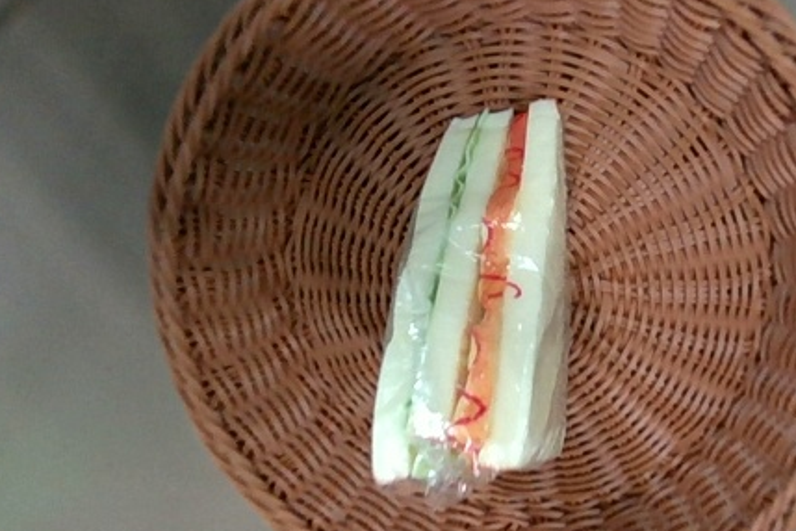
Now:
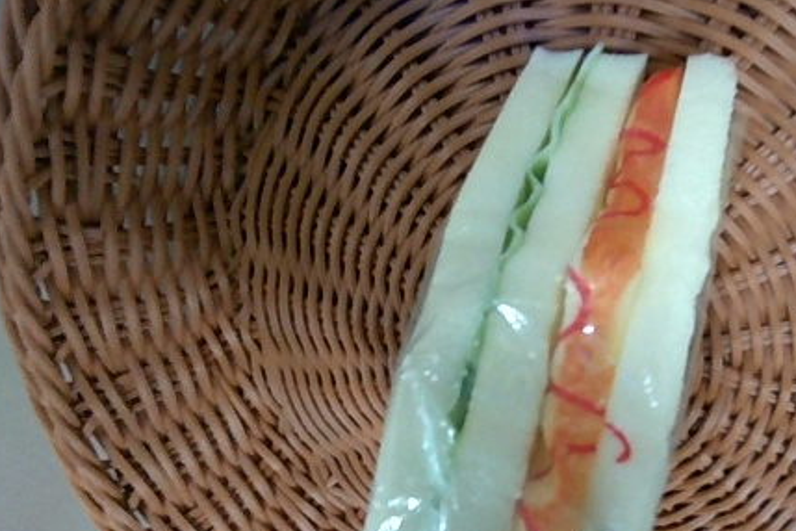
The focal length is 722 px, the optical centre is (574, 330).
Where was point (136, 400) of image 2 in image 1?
[240, 383]
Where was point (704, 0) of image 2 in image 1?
[542, 76]
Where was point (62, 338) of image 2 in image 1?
[195, 343]
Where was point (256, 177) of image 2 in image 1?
[299, 231]
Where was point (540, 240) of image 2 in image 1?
[466, 209]
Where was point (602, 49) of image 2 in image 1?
[488, 111]
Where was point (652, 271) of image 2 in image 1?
[531, 208]
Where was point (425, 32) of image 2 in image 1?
[391, 123]
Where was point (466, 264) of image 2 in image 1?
[435, 223]
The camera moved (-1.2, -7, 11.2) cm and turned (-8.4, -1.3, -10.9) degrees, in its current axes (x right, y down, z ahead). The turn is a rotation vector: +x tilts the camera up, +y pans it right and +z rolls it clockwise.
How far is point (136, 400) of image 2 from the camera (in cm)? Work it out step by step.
Match in image 1: (240, 383)
Lens distortion: small
Corrected for the turn = (240, 383) rotated by (8.4, 1.3, 10.9) degrees = (264, 215)
Shift in y = 215 − 400 = -185 px
Pixels from centre = 215 − 330 = -115 px
Depth = (focal length × move down − pixels from centre × move ahead) / shift = (722 × (-7) − (-115) × 11.2) / (-185) = (-5054 − (-1288)) / (-185) = -3766 / (-185) = 20.4 cm
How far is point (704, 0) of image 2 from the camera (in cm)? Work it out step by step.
Match in image 1: (542, 76)
Lens distortion: small
Corrected for the turn = (542, 76) rotated by (8.4, 1.3, 10.9) degrees = (619, -50)
Shift in x = 619 − 704 = -85 px
Pixels from centre = 619 − 574 = 45 px
Depth = (focal length × move right − pixels from centre × move ahead) / shift = (722 × (-1.2) − 45 × 11.2) / (-85) = (-866.4 − 504) / (-85) = -1370.4 / (-85) = 16.1 cm
